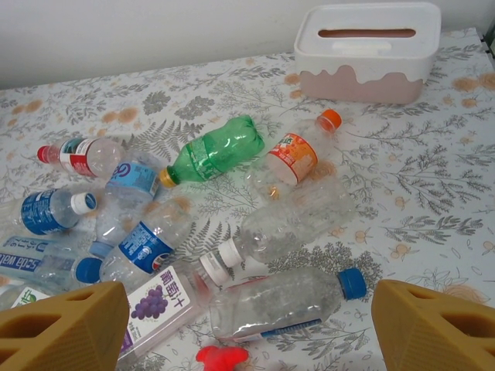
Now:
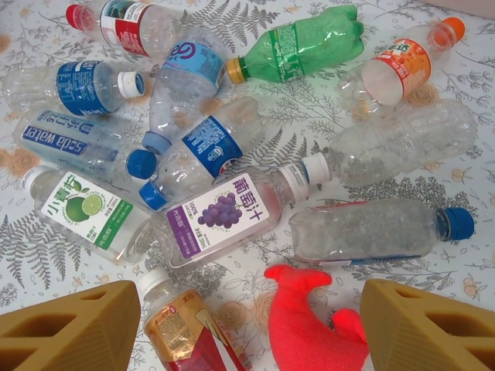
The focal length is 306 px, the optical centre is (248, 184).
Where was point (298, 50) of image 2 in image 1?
[209, 156]
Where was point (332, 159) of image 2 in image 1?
[242, 242]
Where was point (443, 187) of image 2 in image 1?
[349, 249]
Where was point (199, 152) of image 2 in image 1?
[131, 254]
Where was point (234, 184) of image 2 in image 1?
[161, 277]
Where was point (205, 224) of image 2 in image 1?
[137, 317]
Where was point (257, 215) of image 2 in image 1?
[180, 302]
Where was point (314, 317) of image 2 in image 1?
out of view
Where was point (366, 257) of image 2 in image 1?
[271, 328]
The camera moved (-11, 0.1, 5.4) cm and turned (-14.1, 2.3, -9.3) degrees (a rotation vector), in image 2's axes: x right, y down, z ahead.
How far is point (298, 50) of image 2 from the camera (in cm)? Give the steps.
Match in image 1: (209, 156)
Lens distortion: small
Without the rotation = (209, 156) rotated by (14.1, -2.3, 9.3) degrees = (206, 69)
Shift in x = 206 - 298 = -92 px
Pixels from centre = 206 - 248 = -42 px
Depth = (focal length * move right - pixels from centre * move ahead) / shift = (306 * (-11) - (-42) * 5.4) / (-92) = (-3366 - (-226.8)) / (-92) = -3139.2 / (-92) = 34.1 cm
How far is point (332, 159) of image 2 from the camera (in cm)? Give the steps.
Match in image 1: (242, 242)
Lens distortion: small
Without the rotation = (242, 242) rotated by (14.1, -2.3, 9.3) degrees = (227, 164)
Shift in x = 227 - 332 = -105 px
Pixels from centre = 227 - 248 = -21 px
Depth = (focal length * move right - pixels from centre * move ahead) / shift = (306 * (-11) - (-21) * 5.4) / (-105) = (-3366 - (-113.4)) / (-105) = -3252.6 / (-105) = 31.0 cm
